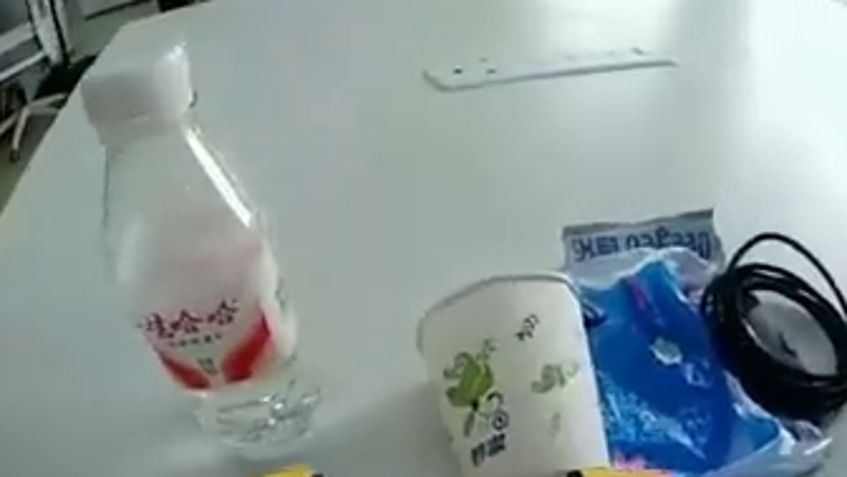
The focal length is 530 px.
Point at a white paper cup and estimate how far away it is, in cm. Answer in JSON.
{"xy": [500, 341], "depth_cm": 19.0}
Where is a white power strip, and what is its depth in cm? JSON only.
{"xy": [477, 71], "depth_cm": 52.2}
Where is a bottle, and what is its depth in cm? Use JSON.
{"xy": [192, 266], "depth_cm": 14.2}
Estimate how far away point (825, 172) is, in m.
0.39
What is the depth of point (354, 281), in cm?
30.0
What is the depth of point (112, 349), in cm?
25.9
